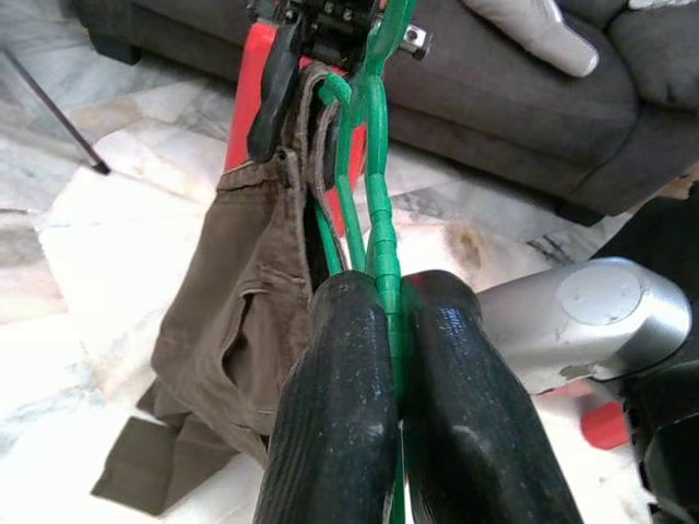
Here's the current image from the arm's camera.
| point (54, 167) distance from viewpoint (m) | 1.040 |
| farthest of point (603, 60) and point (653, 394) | point (603, 60) |
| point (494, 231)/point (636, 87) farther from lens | point (494, 231) |
